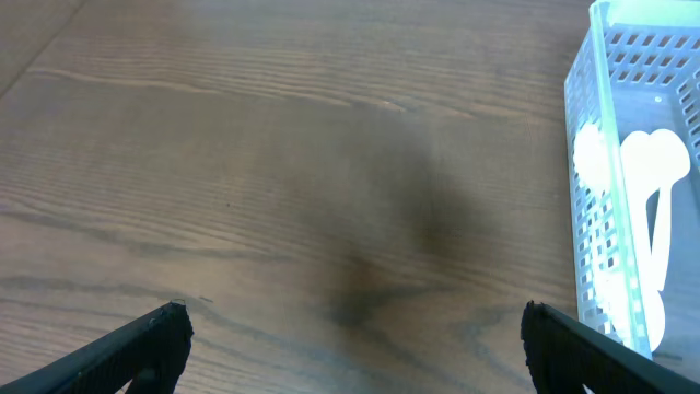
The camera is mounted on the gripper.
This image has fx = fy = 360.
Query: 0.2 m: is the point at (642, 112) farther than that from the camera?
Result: Yes.
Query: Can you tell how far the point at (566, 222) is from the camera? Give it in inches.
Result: Roughly 12.4 in.
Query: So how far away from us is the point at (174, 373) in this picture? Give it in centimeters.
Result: Roughly 9.0 cm.
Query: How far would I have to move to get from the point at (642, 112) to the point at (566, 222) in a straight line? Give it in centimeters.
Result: Roughly 15.9 cm.
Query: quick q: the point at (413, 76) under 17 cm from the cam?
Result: No.
